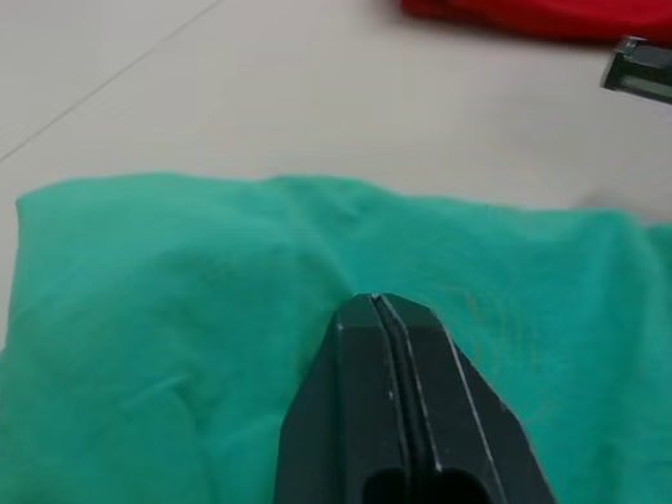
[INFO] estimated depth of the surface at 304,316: 10 cm
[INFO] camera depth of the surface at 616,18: 25 cm
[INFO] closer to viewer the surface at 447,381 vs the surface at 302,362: the surface at 447,381
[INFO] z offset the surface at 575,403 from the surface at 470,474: 3 cm
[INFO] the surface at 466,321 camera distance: 10 cm
